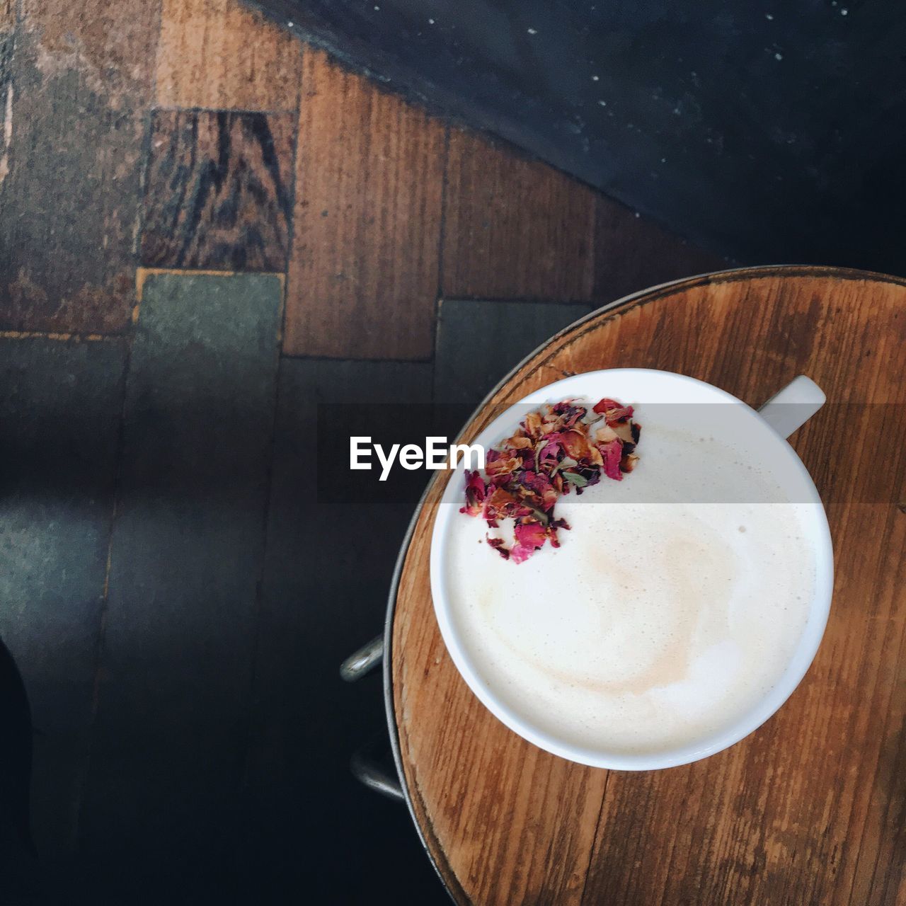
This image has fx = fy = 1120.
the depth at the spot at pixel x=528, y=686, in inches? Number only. 12.1
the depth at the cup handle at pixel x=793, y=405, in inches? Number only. 11.9
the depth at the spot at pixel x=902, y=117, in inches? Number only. 16.0
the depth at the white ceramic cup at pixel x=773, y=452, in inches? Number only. 11.7
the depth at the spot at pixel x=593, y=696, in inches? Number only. 12.1
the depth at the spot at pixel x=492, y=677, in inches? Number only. 12.0
